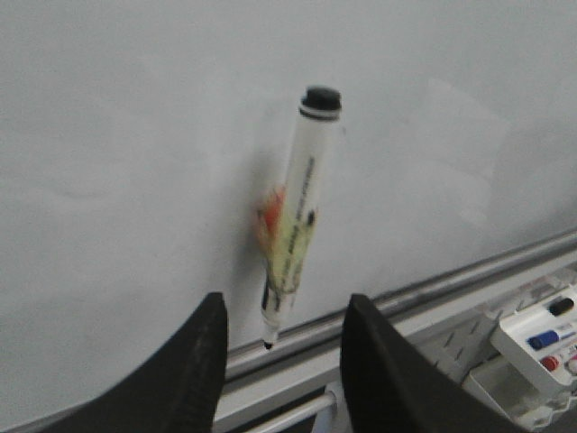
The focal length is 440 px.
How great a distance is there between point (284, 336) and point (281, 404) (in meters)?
0.07

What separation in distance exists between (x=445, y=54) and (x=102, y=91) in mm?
140

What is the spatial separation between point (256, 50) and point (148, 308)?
107 millimetres

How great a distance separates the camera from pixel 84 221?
5.75 inches

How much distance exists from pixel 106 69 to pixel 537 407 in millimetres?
581

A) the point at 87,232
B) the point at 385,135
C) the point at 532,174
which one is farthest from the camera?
the point at 532,174

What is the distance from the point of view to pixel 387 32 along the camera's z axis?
16.9cm

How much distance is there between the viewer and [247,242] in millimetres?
190

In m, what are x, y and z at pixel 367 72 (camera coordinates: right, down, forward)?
(0.031, -0.049, 0.174)

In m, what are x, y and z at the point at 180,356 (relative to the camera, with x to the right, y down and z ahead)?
(-0.020, 0.028, 0.081)

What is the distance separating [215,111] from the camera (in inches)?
5.86

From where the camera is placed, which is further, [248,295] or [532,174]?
[532,174]

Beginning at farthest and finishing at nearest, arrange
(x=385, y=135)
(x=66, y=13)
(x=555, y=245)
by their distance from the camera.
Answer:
(x=555, y=245), (x=385, y=135), (x=66, y=13)

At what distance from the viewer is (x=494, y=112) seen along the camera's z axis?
0.773ft

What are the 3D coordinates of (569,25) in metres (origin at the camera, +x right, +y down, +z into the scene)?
(0.145, -0.089, 0.232)

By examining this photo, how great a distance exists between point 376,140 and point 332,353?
14.9 centimetres

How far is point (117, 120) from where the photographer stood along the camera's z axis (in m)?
0.13

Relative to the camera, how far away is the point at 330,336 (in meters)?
0.27

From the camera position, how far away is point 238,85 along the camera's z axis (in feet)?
0.49

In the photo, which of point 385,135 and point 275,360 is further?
point 275,360

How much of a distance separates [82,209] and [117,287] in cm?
3.6

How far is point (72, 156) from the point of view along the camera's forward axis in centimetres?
13.3

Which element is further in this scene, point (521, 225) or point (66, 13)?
point (521, 225)
